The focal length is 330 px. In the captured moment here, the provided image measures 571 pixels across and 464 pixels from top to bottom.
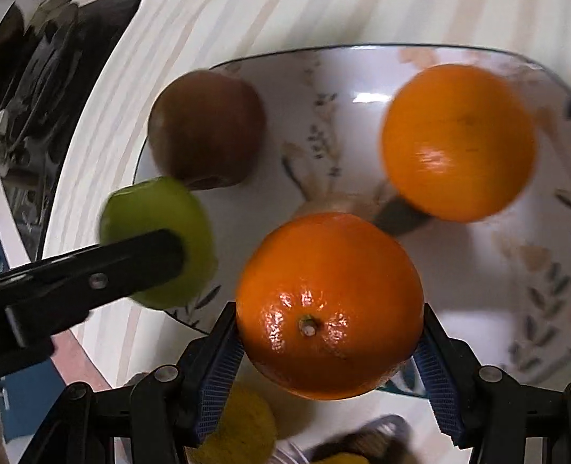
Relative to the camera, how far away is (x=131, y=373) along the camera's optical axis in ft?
0.800

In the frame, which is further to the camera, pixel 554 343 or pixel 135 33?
pixel 135 33

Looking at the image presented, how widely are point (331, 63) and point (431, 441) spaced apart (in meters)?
0.207

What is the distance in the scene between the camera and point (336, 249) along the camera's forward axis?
89 millimetres

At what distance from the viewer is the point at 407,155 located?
107 mm

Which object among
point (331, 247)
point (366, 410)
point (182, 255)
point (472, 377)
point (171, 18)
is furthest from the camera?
point (171, 18)

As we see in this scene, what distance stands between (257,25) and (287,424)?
272 mm

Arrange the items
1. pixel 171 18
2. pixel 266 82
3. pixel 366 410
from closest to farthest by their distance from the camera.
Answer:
pixel 366 410
pixel 266 82
pixel 171 18

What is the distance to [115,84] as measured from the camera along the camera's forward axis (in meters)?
0.297

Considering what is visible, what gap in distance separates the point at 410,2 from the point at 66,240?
39.2 cm

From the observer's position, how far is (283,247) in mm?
96

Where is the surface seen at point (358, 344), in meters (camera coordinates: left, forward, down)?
(-0.019, 0.083, 0.030)

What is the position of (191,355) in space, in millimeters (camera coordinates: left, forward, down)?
(26, 83, 33)

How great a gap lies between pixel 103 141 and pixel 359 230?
0.990ft

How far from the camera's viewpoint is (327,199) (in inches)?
6.54

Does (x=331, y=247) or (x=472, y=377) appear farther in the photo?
(x=331, y=247)

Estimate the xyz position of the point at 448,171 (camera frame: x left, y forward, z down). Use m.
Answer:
(-0.053, 0.098, -0.020)

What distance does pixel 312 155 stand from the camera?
172mm

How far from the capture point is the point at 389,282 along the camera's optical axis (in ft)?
0.283

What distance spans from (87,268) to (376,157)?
0.135 metres

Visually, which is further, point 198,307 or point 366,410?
point 198,307

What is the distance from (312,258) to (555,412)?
0.077m

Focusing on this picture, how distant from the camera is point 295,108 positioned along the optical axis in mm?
176
